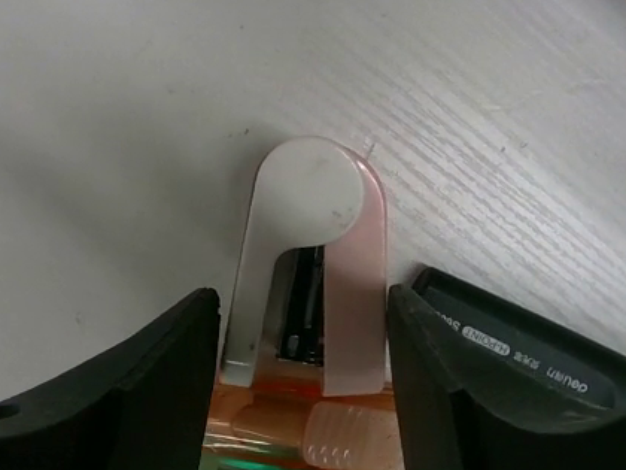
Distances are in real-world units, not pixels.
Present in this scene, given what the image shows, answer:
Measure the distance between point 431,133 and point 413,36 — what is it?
0.087 feet

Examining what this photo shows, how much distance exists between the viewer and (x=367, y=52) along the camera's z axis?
157 mm

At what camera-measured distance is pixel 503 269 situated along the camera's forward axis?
167 mm

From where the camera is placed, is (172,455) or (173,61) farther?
(173,61)

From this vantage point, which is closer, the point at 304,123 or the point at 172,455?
the point at 172,455

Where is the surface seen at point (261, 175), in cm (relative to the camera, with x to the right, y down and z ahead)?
(-1.2, -1.4, 13.5)

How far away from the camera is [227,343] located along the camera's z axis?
14.4 cm

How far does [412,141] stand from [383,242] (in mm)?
36

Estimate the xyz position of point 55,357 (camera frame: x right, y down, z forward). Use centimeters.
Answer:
(-7.0, 3.3, 16.3)

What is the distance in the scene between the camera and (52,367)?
0.163 meters

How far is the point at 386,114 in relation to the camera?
6.28 inches

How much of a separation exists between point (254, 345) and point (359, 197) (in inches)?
1.72

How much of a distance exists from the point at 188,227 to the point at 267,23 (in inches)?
2.30

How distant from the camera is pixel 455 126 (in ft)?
0.528

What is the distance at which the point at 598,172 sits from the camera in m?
0.165

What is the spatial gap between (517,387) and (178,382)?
5.8cm

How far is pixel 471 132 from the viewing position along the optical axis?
16.2cm

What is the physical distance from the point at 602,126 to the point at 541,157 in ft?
0.065

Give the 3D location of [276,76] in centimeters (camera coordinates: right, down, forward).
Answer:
(-1.0, -4.2, 15.6)

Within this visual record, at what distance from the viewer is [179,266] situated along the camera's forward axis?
0.529 ft

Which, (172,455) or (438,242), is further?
(438,242)
